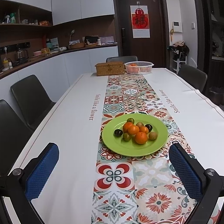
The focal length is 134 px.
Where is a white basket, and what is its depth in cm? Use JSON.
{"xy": [138, 67], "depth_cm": 107.1}
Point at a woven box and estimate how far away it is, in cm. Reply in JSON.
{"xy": [110, 68], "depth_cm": 115.1}
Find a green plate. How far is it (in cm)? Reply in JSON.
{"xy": [128, 149], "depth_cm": 37.3}
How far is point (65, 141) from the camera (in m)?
0.445
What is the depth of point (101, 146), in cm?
41.7
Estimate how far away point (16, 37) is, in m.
1.253
